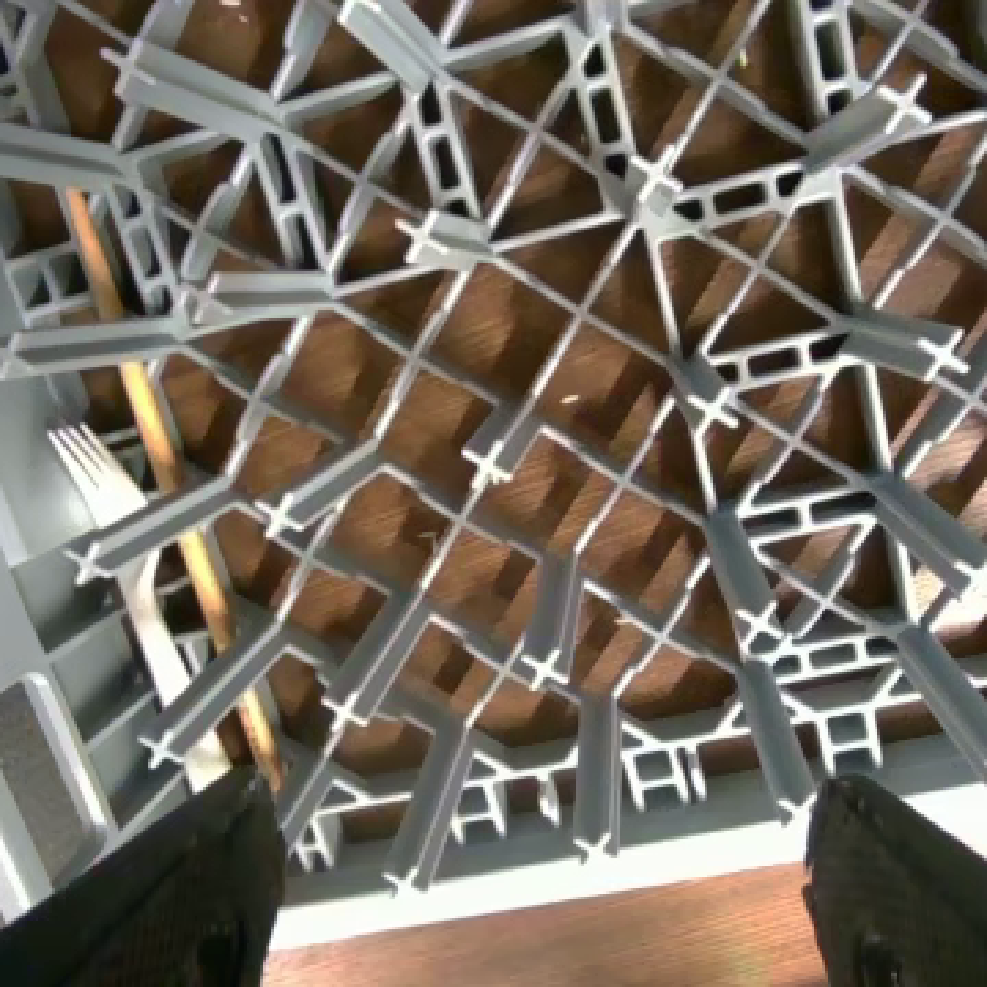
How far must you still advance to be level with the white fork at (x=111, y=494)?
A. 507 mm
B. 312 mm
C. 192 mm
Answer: C. 192 mm
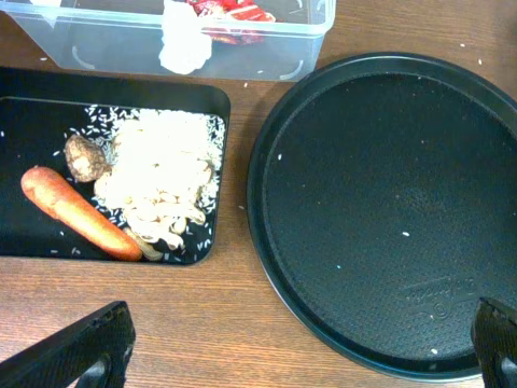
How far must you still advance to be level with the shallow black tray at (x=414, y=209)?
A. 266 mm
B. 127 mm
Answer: A. 266 mm
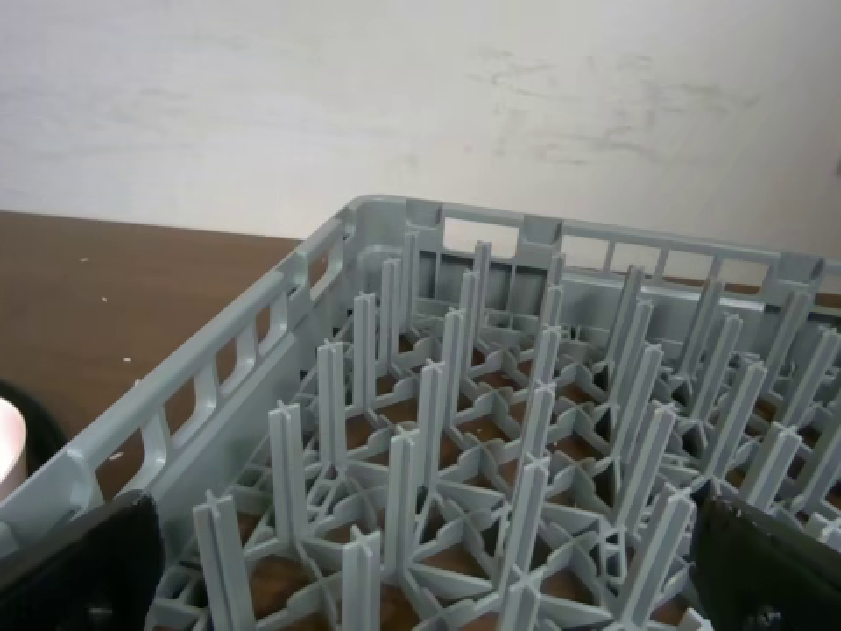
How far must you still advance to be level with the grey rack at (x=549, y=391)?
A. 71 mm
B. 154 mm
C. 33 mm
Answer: B. 154 mm
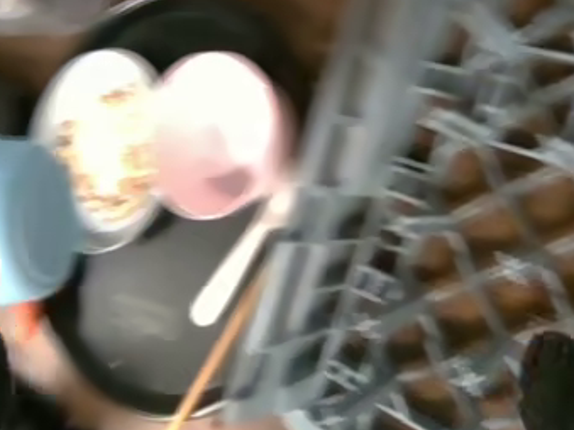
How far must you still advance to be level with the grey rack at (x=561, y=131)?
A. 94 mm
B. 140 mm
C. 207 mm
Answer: C. 207 mm
